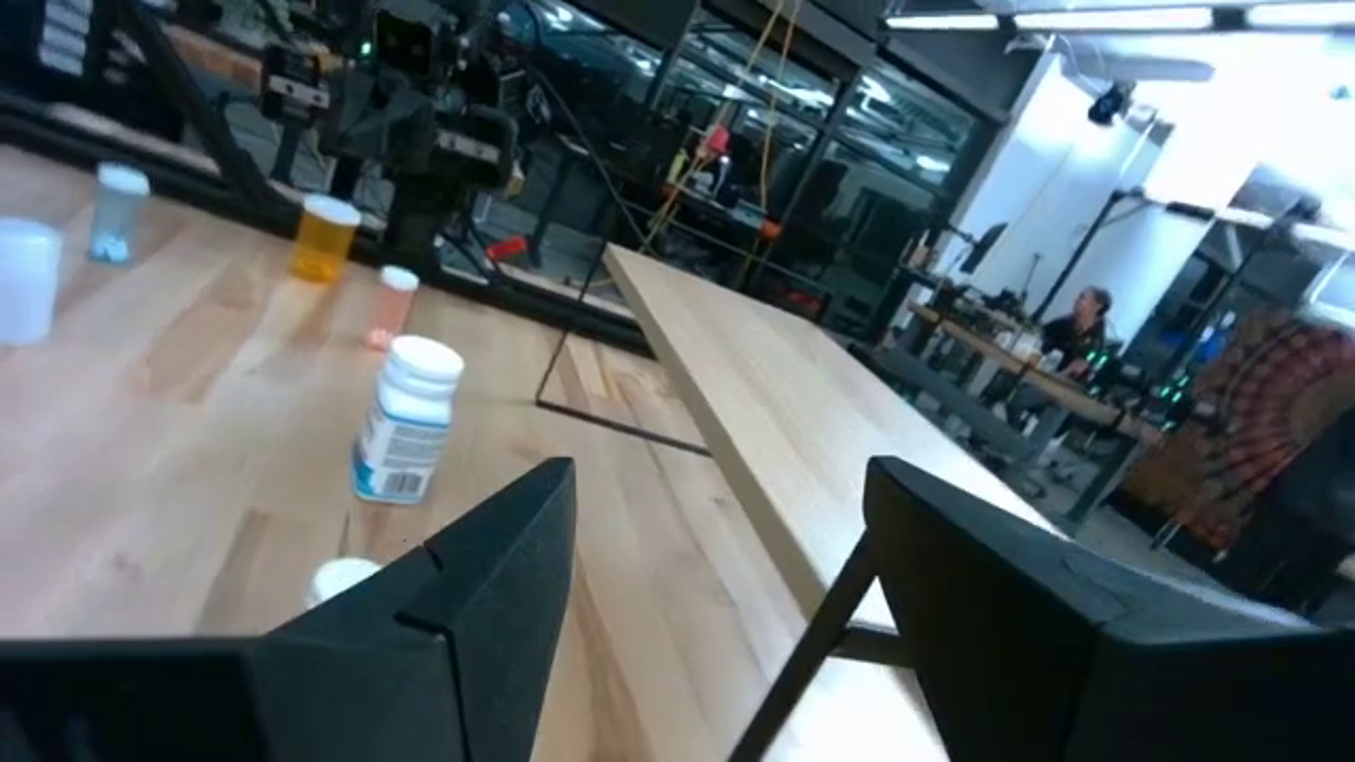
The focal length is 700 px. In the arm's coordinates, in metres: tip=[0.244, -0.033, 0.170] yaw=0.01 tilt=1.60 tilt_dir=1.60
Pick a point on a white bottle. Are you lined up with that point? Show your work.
White bottle: pixel (396, 451)
Spot straight below the gripper: below the image
Error right in the image: about -0.096 m
Error up in the image: about 0.232 m
Image right, in the arm's axes = (cos(yaw), sin(yaw)) = (cos(0.01), sin(0.01)) = (1.000, 0.010)
Image up, in the arm's axes = (-sin(yaw), cos(yaw)) = (-0.010, 1.000)
Move = error right * image right + error up * image up = -0.096 * (1.000, 0.010) + 0.232 * (-0.010, 1.000) = (-0.098, 0.231) m
New position = tip + move = (0.244, -0.033) + (-0.098, 0.231) = (0.146, 0.198) m
Distance to move = sqrt((-0.098)^2 + 0.231^2) = 0.251 m
Lined up (within 0.02 m)? 0.251 >= 0.02, so no
